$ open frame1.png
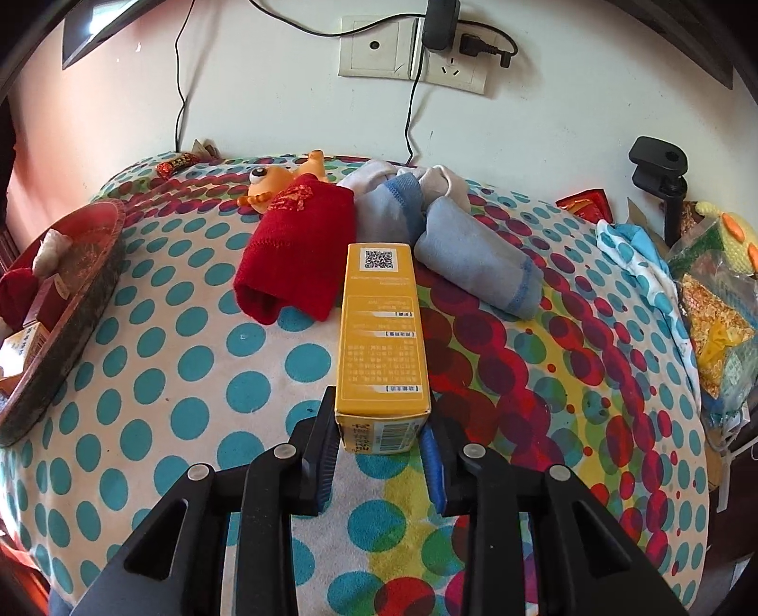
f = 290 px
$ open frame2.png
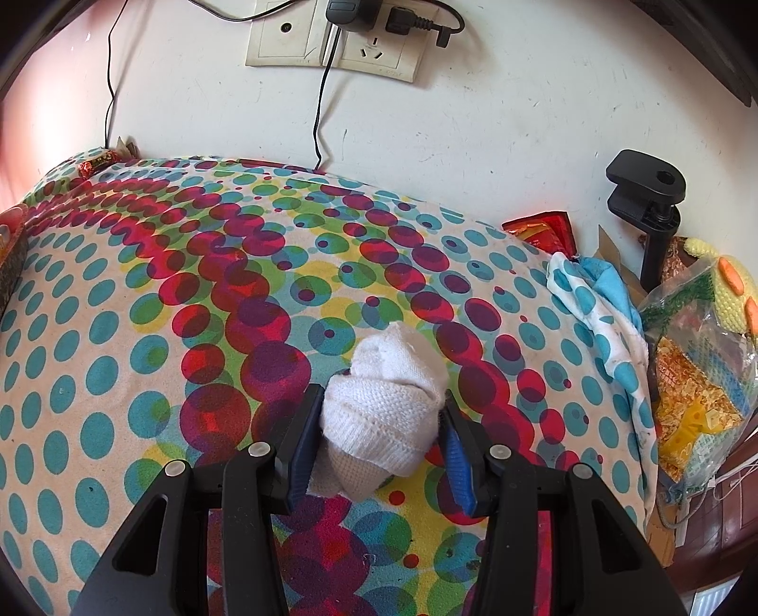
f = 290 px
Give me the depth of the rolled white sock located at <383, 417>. 82 mm.
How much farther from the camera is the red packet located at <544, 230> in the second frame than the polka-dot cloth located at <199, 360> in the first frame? 110 mm.
